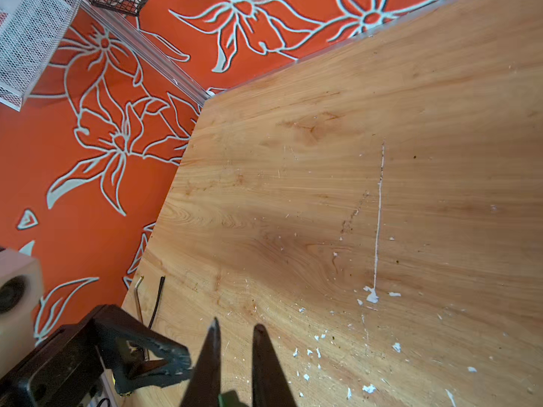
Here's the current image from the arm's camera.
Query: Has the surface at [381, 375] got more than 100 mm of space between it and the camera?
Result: yes
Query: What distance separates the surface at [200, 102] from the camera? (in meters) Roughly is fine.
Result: around 0.77 m
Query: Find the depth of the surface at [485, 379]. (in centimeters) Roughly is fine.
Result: around 22 cm
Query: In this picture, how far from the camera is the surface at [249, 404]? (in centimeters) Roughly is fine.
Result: around 31 cm
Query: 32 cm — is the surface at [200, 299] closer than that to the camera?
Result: no
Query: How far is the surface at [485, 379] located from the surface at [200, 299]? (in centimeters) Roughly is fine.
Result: around 36 cm
